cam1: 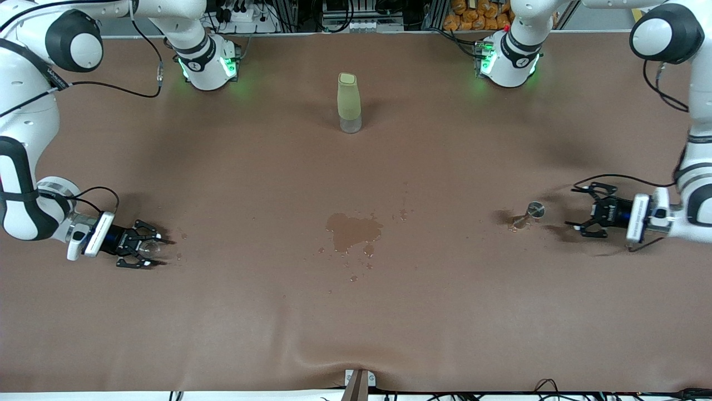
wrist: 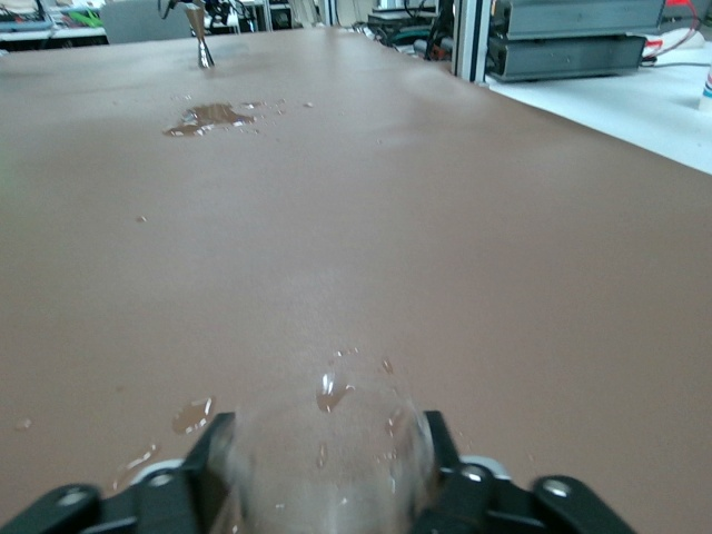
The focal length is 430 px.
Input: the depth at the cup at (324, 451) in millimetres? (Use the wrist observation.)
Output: roughly 173 mm
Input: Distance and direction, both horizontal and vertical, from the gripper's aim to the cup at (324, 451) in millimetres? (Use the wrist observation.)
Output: left: 3 mm, down: 15 mm
